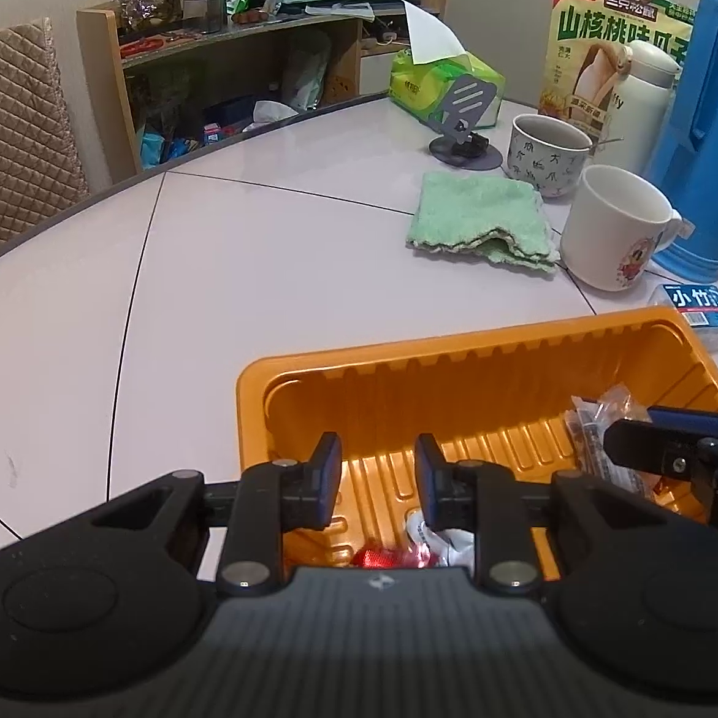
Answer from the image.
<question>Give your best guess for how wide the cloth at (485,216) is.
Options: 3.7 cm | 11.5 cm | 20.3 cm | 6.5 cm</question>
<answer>11.5 cm</answer>
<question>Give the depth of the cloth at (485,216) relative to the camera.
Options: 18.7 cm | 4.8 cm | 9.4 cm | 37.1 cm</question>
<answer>37.1 cm</answer>
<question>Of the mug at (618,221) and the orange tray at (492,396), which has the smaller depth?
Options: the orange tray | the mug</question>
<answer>the orange tray</answer>
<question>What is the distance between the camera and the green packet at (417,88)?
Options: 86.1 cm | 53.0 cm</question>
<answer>53.0 cm</answer>
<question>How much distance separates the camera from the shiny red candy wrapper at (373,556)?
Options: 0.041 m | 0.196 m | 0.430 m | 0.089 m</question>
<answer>0.196 m</answer>
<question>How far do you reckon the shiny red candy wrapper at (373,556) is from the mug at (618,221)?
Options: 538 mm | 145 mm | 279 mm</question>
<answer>279 mm</answer>
